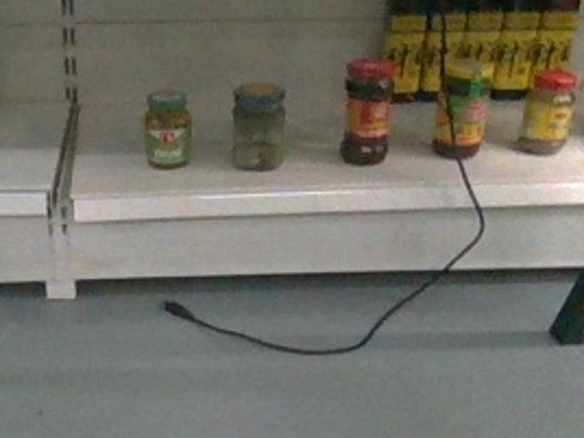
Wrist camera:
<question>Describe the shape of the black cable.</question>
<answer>Long, thin and curved.</answer>
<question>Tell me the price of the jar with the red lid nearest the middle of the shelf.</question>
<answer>Can't tell from the photo.</answer>
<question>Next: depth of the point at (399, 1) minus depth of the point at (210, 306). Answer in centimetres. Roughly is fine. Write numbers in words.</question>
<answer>twenty-five centimetres</answer>
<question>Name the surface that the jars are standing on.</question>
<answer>A white shelf.</answer>
